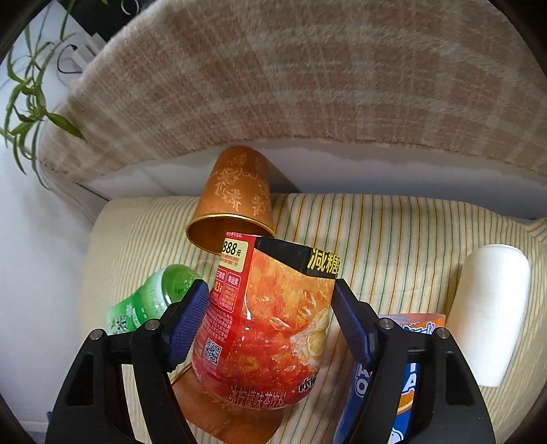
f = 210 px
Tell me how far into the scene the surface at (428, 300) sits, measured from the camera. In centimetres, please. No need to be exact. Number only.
13
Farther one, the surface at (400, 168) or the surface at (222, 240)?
surface at (222, 240)
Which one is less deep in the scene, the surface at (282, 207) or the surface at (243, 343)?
surface at (243, 343)
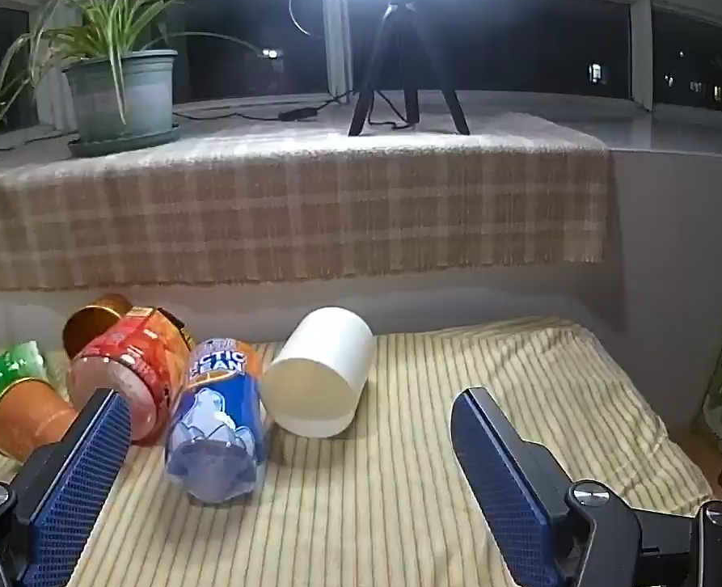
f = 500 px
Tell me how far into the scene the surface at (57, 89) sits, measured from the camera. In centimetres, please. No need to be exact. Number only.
98
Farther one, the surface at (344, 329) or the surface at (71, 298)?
surface at (71, 298)
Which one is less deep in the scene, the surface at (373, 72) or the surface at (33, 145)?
surface at (373, 72)
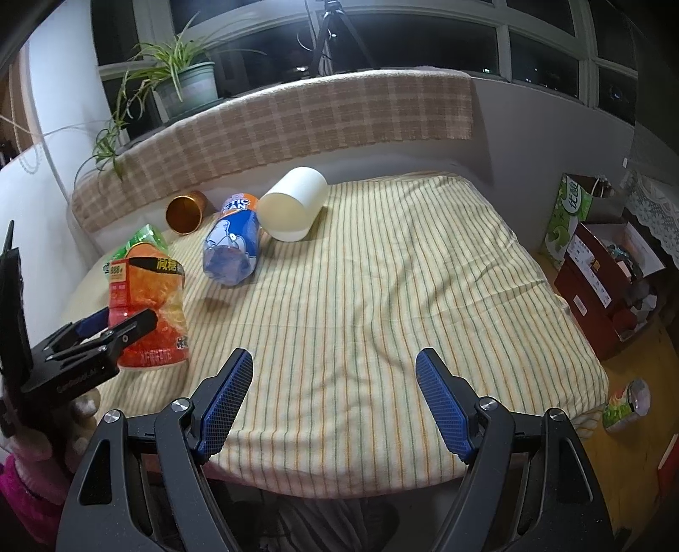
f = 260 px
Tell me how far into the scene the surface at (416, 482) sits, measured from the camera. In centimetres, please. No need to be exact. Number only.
13
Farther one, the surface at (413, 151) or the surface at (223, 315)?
surface at (413, 151)
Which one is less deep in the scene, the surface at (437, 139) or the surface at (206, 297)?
surface at (206, 297)
